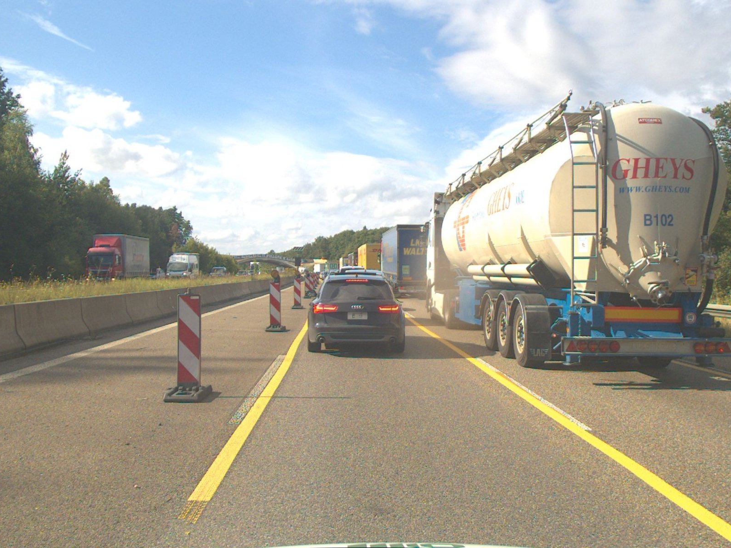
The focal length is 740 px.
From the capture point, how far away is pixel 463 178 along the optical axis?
18.1m

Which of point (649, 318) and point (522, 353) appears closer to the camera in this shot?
point (649, 318)

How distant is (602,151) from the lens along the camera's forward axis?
9.66m

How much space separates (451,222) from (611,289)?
33.2ft

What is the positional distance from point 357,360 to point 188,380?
435 centimetres

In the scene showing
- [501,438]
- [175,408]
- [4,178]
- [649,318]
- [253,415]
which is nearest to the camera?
[501,438]

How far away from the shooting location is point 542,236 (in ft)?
36.4

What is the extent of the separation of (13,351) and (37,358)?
2.73 feet

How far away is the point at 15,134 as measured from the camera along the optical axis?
62393mm

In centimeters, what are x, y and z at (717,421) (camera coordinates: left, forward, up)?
(-367, 770, -147)

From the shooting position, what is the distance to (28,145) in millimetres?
62076

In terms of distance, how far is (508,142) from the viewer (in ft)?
43.9

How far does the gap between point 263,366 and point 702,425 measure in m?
6.67

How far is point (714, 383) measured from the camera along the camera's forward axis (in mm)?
10323

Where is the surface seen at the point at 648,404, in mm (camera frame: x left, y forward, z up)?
(-3363, 8755, -1478)

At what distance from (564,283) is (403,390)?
12.6 ft

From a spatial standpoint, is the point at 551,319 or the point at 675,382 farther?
the point at 551,319

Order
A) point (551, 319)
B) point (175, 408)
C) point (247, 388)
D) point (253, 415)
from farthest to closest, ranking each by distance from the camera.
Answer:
1. point (551, 319)
2. point (247, 388)
3. point (175, 408)
4. point (253, 415)

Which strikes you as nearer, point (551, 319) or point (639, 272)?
point (639, 272)

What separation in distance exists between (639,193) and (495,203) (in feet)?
15.5

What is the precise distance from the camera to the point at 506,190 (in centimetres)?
1345

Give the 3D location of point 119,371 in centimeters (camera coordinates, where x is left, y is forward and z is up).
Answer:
(371, 1115, -140)

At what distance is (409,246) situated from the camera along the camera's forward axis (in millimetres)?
41167
